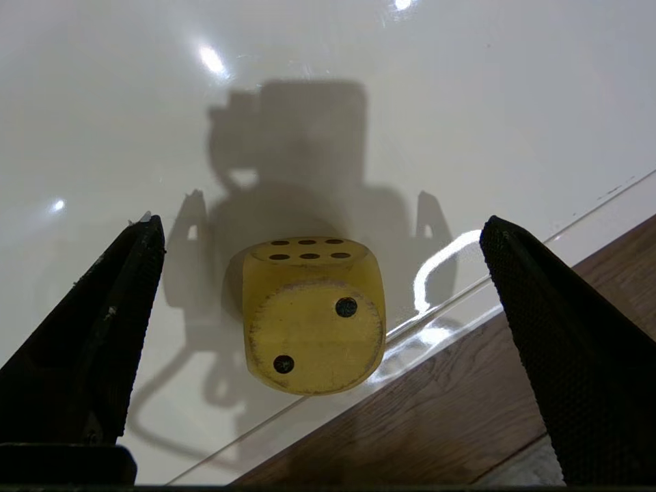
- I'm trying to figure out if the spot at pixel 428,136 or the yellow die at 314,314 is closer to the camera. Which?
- the yellow die at 314,314
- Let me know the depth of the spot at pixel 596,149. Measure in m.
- ~0.193 m
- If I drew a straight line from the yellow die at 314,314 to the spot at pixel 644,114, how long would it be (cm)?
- ~15.6 cm
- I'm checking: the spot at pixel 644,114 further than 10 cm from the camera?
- yes
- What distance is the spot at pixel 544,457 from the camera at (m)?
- ~0.723 m
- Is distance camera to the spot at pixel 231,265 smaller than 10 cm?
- no
